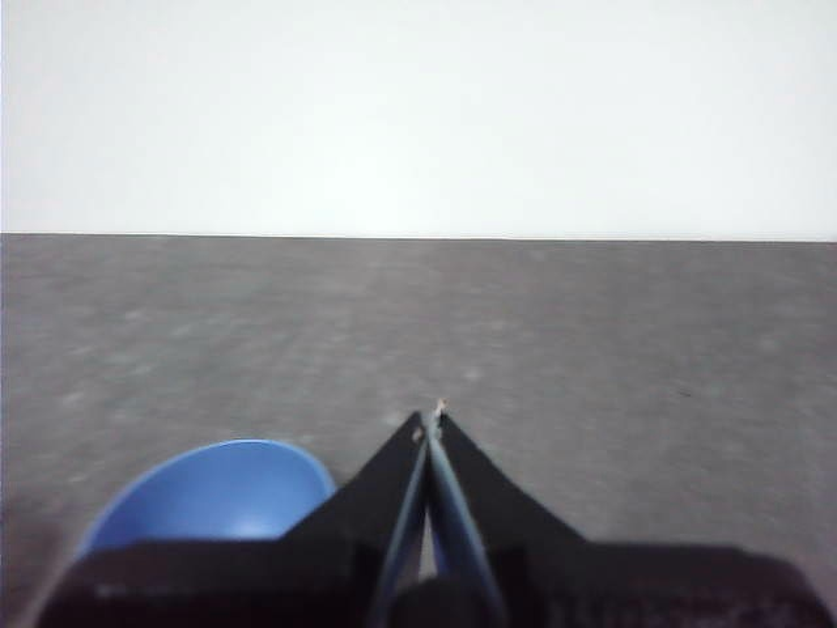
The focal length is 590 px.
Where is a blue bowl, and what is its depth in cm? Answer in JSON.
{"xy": [211, 503], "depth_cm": 41.0}
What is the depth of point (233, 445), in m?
0.406
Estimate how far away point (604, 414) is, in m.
0.500
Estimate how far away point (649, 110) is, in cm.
66.8
